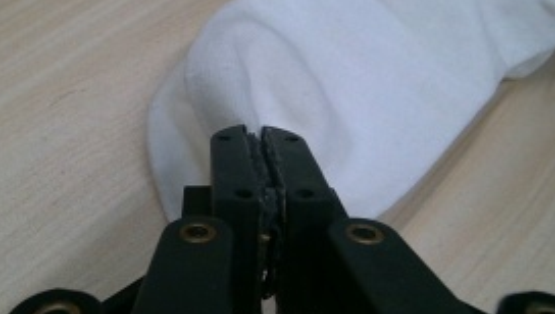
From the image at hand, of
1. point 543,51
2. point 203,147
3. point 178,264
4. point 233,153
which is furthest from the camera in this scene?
point 543,51

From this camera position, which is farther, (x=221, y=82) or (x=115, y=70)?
(x=115, y=70)

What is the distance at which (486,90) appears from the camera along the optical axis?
0.17 m

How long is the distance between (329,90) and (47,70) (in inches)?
3.63

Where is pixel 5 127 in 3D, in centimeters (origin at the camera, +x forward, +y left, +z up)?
(12.6, 8.4, 0.9)

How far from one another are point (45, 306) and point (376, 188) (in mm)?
91

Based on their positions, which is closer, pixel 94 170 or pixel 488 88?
pixel 94 170

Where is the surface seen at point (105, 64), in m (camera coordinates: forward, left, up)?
(0.145, 0.059, 0.032)

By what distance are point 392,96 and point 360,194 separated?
0.04 metres

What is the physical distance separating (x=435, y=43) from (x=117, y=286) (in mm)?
138

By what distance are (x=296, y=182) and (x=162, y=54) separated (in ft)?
0.31

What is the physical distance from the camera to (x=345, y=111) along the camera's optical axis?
136 mm

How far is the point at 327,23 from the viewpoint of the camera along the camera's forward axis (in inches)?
6.18

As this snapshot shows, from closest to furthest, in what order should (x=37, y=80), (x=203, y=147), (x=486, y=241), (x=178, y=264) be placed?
1. (x=178, y=264)
2. (x=203, y=147)
3. (x=37, y=80)
4. (x=486, y=241)

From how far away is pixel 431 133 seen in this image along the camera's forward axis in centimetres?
14.9

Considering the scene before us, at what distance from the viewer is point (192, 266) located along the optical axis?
2.42 inches

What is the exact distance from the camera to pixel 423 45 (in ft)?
0.55

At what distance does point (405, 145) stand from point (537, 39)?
84mm

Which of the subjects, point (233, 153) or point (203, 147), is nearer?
point (233, 153)

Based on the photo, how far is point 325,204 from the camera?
0.251 ft

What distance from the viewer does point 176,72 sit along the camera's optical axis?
0.15 meters

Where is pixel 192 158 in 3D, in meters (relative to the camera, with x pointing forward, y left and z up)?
(0.120, 0.023, 0.000)

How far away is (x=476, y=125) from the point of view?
0.18 meters
